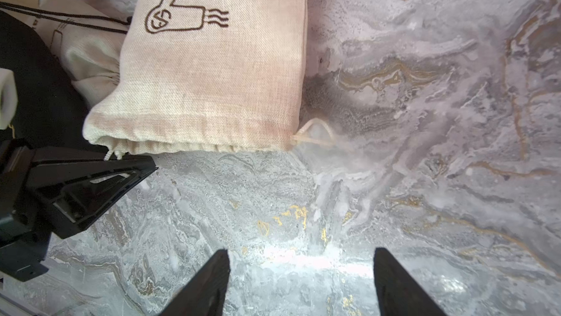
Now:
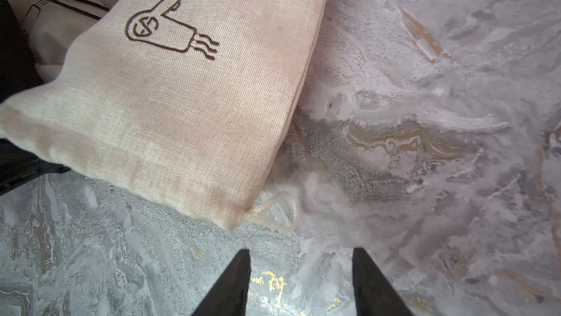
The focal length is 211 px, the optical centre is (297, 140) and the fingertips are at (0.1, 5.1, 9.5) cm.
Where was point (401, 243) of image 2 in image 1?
[393, 160]
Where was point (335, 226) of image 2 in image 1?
[340, 159]
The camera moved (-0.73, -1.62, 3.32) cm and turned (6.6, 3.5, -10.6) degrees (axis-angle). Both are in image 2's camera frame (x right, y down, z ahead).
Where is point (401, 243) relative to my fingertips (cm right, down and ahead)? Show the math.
In image 1: (393, 160)
Lens distortion: small, but non-square pixels can throw off triangulation
Estimated depth: about 14.4 cm
Right of the camera: about 7.1 cm
Down from the camera: about 6.6 cm
From the fingertips = (right, down, depth) - fingertips = (7.1, 6.6, 14.4) - (0.1, 5.1, 9.5) = (7.0, 1.5, 4.9) cm
Between the fingers? no
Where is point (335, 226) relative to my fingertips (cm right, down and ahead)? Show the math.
In image 1: (340, 159)
Lens distortion: small, but non-square pixels can throw off triangulation
Estimated depth: about 15.8 cm
Right of the camera: about 2.8 cm
Down from the camera: about 6.0 cm
From the fingertips = (right, down, depth) - fingertips = (2.8, 6.0, 15.8) - (0.1, 5.1, 9.5) = (2.7, 0.9, 6.3) cm
Between the fingers? no
